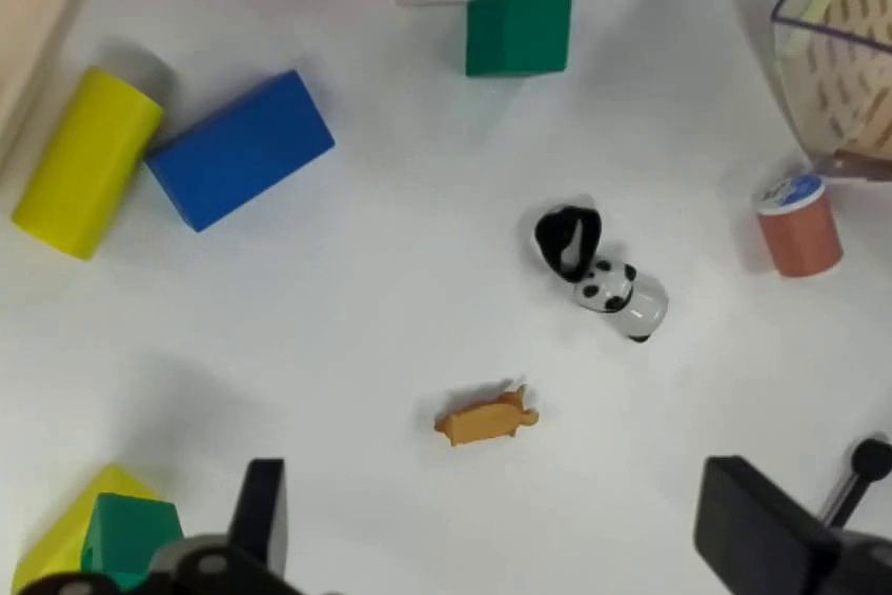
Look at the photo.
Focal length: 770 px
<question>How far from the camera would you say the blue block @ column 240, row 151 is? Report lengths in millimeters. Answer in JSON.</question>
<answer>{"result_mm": 269}</answer>
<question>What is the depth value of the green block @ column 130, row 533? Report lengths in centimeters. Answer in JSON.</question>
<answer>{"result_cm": 26.3}</answer>
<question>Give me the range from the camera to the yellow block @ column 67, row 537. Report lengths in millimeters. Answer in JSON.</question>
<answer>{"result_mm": 294}</answer>
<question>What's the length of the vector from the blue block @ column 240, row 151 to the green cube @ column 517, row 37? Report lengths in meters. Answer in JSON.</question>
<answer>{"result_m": 0.113}</answer>
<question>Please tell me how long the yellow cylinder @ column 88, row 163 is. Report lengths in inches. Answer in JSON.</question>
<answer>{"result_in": 2.3}</answer>
